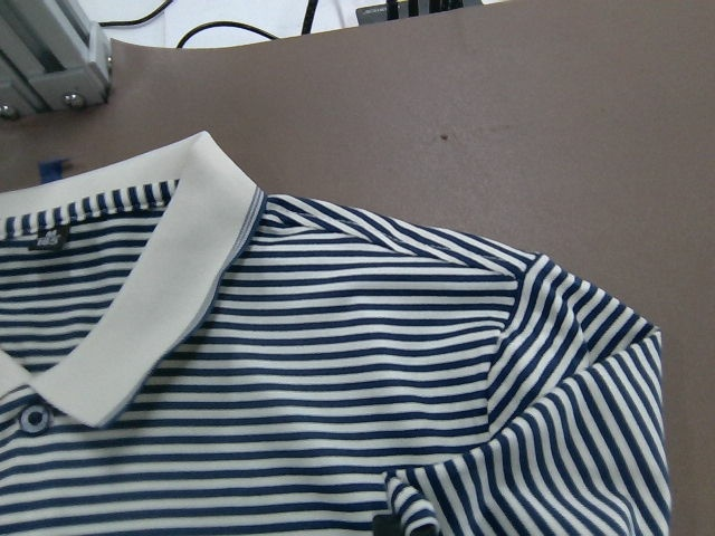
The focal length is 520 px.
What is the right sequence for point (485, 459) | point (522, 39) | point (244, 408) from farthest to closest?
point (522, 39), point (244, 408), point (485, 459)

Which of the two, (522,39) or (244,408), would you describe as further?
(522,39)

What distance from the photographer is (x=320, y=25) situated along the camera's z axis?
41.5 centimetres

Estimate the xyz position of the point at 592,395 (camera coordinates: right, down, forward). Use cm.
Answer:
(8.2, 4.5, 18.0)

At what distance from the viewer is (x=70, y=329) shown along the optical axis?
212 millimetres

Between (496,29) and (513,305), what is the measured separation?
0.15 meters

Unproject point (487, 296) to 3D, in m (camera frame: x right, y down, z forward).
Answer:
(0.052, 0.012, 0.207)

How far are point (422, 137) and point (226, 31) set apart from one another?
0.26m

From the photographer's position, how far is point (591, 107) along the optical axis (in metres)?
0.25

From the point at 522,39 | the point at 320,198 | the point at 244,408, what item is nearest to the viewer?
the point at 244,408

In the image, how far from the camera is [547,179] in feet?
0.77

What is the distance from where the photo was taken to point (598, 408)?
179 mm

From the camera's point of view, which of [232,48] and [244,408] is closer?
[244,408]

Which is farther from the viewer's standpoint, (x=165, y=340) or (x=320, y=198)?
(x=320, y=198)

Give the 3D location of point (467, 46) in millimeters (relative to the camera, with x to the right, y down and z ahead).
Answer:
(56, -114, 266)

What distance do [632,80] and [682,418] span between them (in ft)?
0.53

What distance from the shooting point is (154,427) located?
0.20 metres

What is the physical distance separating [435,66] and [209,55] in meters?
0.12

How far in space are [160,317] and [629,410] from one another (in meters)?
0.18

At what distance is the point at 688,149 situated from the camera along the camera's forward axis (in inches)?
9.30

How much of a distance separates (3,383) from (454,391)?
172 millimetres

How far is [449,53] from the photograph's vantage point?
0.27 meters

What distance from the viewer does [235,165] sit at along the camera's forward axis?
228mm
